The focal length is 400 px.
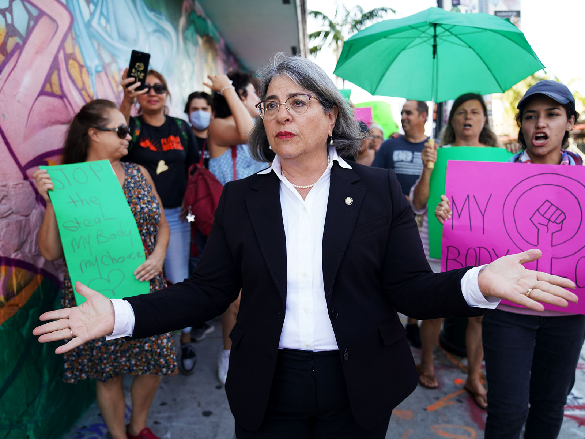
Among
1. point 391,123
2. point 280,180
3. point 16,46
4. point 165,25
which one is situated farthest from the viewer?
point 391,123

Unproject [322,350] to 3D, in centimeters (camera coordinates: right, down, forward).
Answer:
(11, 48, 149)

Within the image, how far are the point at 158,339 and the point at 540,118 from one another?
2432 mm

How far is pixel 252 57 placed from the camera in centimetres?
1016

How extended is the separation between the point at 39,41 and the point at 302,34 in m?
6.86

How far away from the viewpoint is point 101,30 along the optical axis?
3.53m

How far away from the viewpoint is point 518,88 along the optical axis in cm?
2563

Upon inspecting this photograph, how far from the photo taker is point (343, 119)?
68.6 inches

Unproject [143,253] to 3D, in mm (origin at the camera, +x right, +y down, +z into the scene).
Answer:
(-839, 192, 2287)

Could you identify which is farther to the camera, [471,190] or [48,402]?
[48,402]

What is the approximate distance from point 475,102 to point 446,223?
67.6 inches

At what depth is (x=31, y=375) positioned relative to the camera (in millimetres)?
2432

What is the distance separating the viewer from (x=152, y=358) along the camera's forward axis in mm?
2420

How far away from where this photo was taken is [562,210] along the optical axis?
6.15 feet

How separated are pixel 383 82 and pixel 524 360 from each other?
2.38m

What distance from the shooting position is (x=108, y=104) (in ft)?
8.09

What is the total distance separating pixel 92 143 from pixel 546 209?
249cm

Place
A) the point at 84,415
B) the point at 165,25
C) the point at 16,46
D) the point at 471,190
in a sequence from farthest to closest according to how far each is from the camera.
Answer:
1. the point at 165,25
2. the point at 84,415
3. the point at 16,46
4. the point at 471,190

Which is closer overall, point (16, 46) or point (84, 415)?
point (16, 46)

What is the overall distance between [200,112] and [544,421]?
380 cm

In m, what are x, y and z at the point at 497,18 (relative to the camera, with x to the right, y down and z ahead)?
(1.31, -1.28, 2.57)

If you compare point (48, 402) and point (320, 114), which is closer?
point (320, 114)

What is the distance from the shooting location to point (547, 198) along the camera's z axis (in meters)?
1.90
